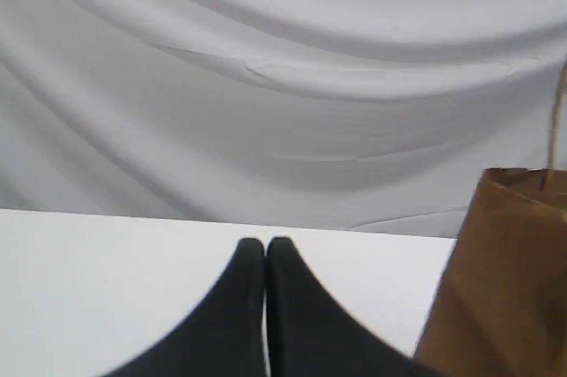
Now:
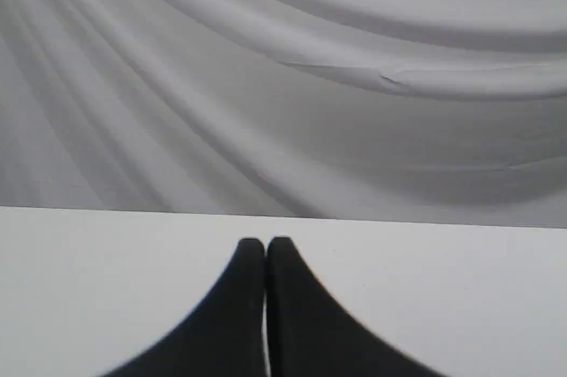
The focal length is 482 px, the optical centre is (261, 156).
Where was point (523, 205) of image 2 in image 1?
[365, 193]
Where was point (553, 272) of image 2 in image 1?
[378, 281]
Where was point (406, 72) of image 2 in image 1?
[271, 65]
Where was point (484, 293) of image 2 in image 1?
hidden
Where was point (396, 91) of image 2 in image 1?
[261, 83]
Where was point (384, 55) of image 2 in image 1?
[252, 47]
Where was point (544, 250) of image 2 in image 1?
[373, 258]
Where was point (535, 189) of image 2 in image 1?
[376, 180]
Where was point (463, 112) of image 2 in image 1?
[321, 108]
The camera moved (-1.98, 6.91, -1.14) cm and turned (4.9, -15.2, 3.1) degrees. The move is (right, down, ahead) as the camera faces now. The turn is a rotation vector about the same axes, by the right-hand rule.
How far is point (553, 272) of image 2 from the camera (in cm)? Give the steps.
Same point in image 1: (378, 281)
Lens distortion: small
With the camera's turn undone = (378, 281) rotated by (-4.9, 15.2, -3.1) degrees = (541, 332)
Parallax in y = 332 − 272 = 60 px
Pixels from centre = 332 − 156 = 176 px
Depth = (focal length × move down − pixels from centre × move ahead) / parallax = (482 × 6.91 − 176 × (-1.14)) / 60 = (3330.62 − (-200.64)) / 60 = 3531.26 / 60 = 58.9 cm
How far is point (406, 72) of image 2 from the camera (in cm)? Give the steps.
Same point in image 1: (271, 65)
Lens distortion: small
With the camera's turn undone = (271, 65) rotated by (-4.9, 15.2, -3.1) degrees = (398, 101)
Parallax in y = 101 − 72 = 29 px
Pixels from centre = 101 − 156 = -55 px
Depth = (focal length × move down − pixels from centre × move ahead) / parallax = (482 × 6.91 − (-55) × (-1.14)) / 29 = (3330.62 − 62.7) / 29 = 3267.92 / 29 = 112.7 cm
